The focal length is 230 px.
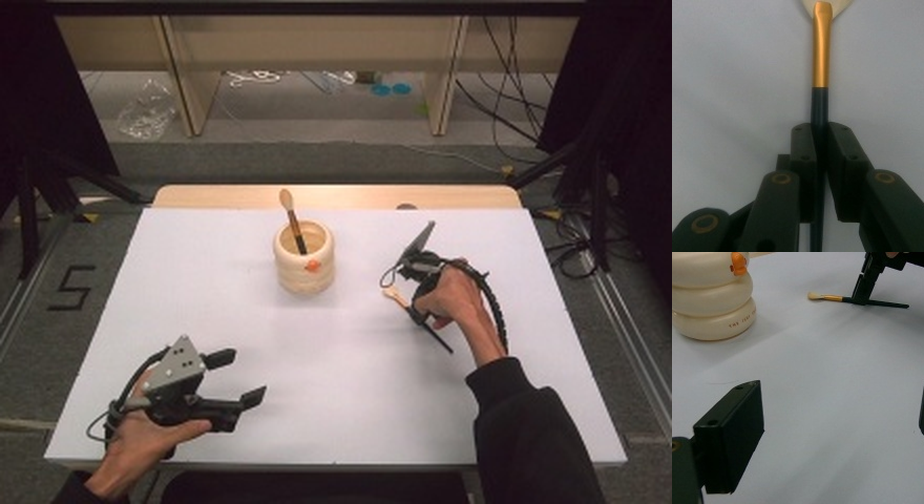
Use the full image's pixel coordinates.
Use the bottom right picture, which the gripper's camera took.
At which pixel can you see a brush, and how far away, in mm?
[845,299], 358 mm

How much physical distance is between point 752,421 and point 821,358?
7.33 inches

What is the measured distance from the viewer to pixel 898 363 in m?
0.263

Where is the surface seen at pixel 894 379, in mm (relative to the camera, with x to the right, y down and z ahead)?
(108, 2, 244)

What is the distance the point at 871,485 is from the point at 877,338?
194 millimetres

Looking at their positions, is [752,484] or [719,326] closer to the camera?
[752,484]

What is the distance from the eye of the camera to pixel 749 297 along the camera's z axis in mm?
277

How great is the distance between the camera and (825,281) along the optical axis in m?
0.418

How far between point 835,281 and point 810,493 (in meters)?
0.372

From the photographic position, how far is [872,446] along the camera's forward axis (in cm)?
18.8

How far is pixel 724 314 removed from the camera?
26.5cm

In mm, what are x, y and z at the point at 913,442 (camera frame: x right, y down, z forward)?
(101, 57, 190)

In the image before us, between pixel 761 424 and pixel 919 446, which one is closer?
pixel 761 424

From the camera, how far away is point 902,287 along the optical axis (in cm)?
41.0

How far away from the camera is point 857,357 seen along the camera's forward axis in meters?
0.268

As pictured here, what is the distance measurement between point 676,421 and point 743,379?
0.069 m

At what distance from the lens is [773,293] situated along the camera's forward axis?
37.5 centimetres

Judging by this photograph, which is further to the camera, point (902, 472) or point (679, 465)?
point (902, 472)
